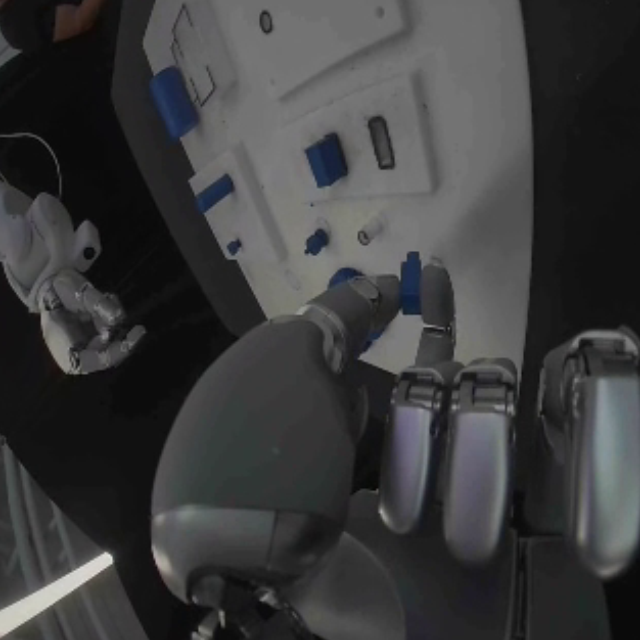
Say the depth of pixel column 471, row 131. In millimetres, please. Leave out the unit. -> 106
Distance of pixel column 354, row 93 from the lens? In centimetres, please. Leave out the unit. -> 13.0
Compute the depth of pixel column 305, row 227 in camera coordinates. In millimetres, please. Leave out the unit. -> 247
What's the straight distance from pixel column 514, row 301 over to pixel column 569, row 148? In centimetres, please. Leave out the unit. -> 7.8
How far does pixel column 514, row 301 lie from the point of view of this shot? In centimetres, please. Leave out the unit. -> 13.5
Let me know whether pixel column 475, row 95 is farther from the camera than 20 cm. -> no
